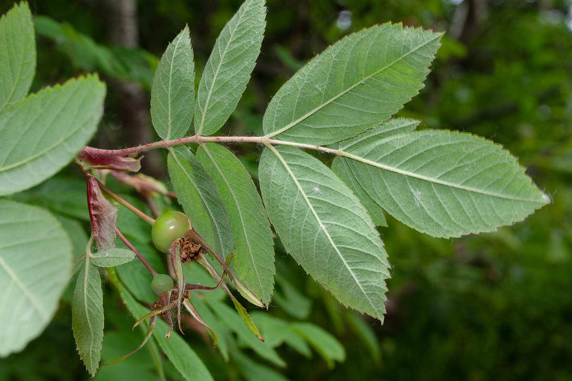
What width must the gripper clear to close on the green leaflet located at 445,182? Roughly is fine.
22 mm
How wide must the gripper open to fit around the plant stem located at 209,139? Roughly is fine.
1 mm
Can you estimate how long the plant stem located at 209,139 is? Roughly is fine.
56 mm
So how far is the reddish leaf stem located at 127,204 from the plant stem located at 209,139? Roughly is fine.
24 mm
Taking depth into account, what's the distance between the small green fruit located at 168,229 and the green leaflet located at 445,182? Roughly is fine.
58 mm
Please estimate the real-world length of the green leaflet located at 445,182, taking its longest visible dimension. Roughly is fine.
42 mm
